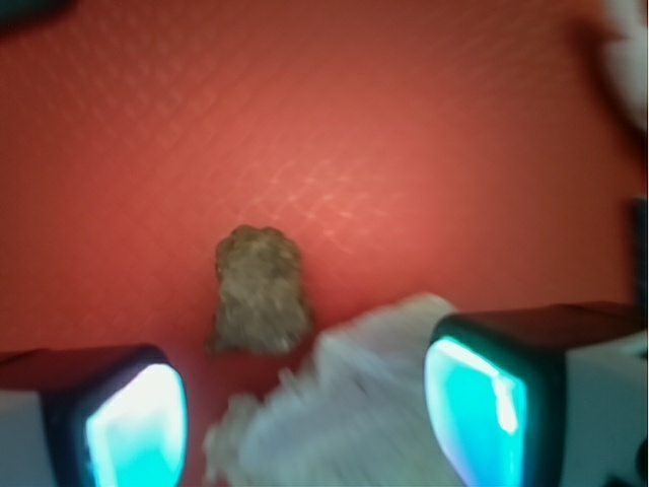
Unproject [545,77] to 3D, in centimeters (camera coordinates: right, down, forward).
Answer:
(8.4, -6.0, 11.0)

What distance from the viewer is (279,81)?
0.11 metres

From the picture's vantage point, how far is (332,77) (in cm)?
10.8

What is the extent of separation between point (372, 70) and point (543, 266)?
8.7 cm

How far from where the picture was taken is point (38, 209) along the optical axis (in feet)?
0.35

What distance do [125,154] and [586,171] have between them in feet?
0.52

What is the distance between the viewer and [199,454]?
0.344 ft

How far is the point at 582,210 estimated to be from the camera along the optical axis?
0.358ft

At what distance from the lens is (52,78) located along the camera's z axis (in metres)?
0.11

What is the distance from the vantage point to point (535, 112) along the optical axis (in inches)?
4.31

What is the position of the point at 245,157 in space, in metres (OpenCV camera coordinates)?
(-0.020, -0.029, 0.107)

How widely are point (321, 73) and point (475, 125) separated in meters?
0.05

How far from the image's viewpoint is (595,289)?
0.11m

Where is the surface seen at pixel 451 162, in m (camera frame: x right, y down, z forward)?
(0.047, -0.028, 0.108)

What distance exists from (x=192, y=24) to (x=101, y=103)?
0.132ft

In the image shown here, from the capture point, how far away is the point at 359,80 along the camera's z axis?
0.11 m

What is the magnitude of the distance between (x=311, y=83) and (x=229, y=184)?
0.04m

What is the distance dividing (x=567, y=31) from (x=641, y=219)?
7.3 centimetres
